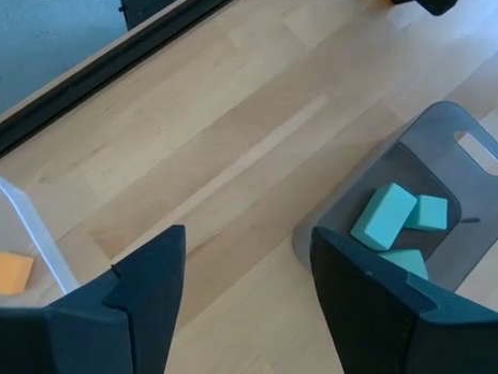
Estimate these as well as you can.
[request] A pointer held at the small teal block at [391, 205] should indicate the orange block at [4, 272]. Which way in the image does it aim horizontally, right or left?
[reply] left
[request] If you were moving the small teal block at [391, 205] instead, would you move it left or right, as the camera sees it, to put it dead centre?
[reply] left
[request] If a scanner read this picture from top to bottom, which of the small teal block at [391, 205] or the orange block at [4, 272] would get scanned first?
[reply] the small teal block
